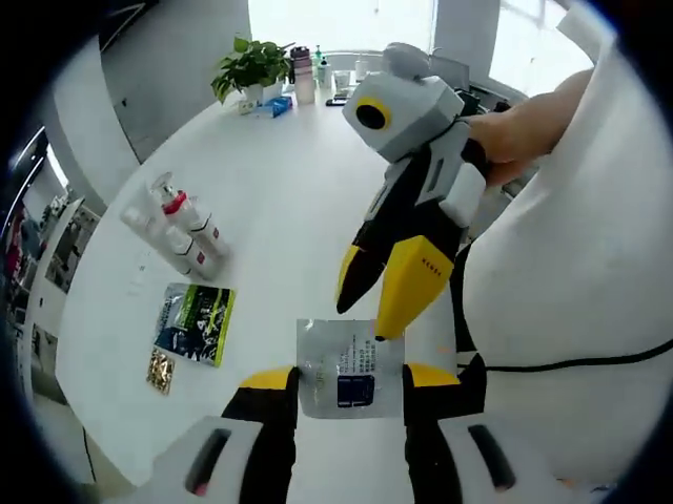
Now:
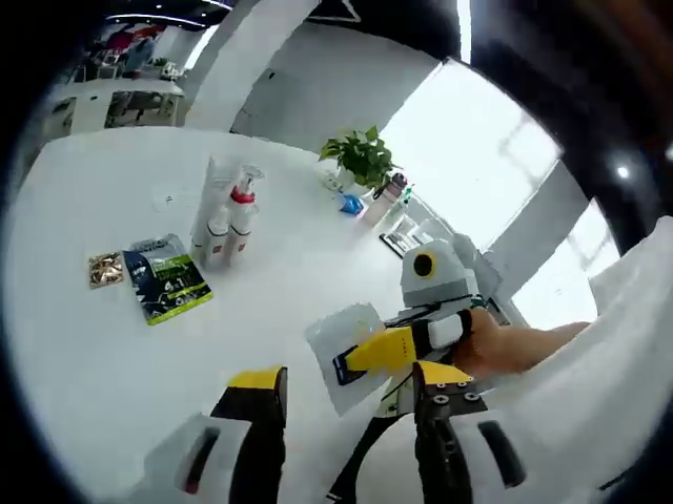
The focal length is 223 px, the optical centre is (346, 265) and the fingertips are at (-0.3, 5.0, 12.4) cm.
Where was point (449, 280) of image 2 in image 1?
[416, 118]
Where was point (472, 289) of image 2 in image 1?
[453, 109]
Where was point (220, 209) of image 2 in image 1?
[169, 233]
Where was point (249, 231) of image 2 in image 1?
[208, 216]
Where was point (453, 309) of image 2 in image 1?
[453, 153]
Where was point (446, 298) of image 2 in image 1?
[430, 136]
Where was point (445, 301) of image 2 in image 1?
[432, 140]
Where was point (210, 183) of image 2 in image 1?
[143, 230]
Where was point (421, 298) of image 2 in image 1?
[399, 149]
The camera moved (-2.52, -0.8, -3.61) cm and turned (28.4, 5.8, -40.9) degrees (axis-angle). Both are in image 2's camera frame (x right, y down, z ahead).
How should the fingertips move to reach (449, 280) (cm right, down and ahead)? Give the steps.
In image 1: (416, 118)
Lens distortion: too large to triangulate
Depth ~ 19.0 cm
Right of the camera ~ 9.6 cm
Down from the camera ~ 1.4 cm
Offset = (right, down, depth) - fingertips = (9.6, 1.4, 19.0) - (-0.3, 5.0, 12.4) = (9.9, -3.6, 6.6) cm
If I closed now, would that point be between the fingertips? no
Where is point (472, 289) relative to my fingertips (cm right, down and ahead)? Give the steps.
In image 1: (453, 109)
Lens distortion: too large to triangulate
Depth ~ 17.8 cm
Right of the camera ~ 11.5 cm
Down from the camera ~ 2.1 cm
Offset = (right, down, depth) - fingertips = (11.5, 2.1, 17.8) - (-0.3, 5.0, 12.4) = (11.8, -2.9, 5.4) cm
If I closed now, would that point be between the fingertips? no
